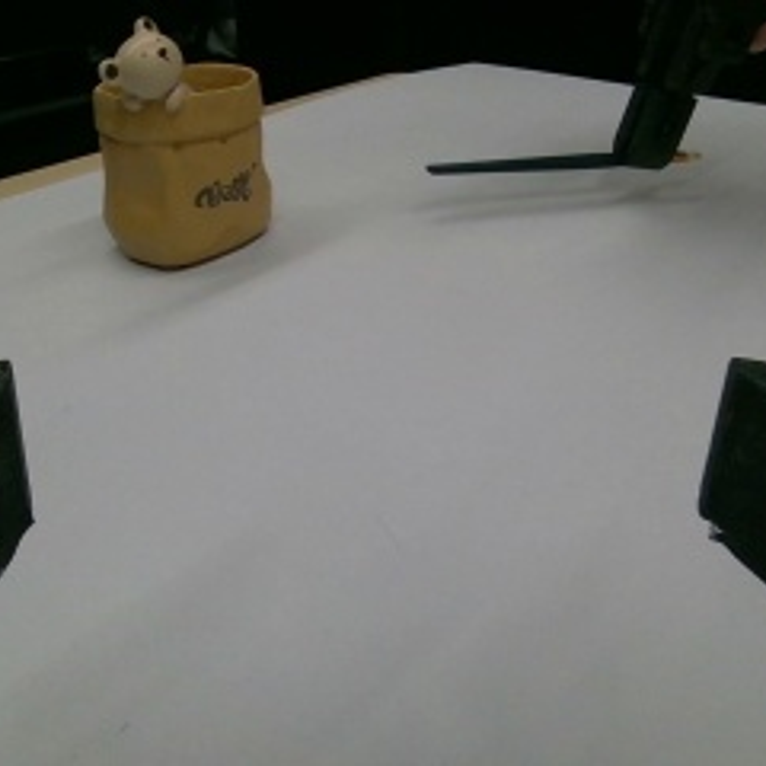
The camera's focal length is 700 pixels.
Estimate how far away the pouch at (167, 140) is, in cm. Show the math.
Physical span ≈ 7.3 cm
Edges: (99, 147), (258, 133)
Span in pixels = √((258 - 99)² + (147 - 133)²) = 160 px
Distance from the camera = focal length × physical span / span in pixels = 700 × 7.3 / 160 = 31.9 cm
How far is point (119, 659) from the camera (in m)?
0.165
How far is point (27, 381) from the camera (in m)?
0.261
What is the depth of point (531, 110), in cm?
53.9
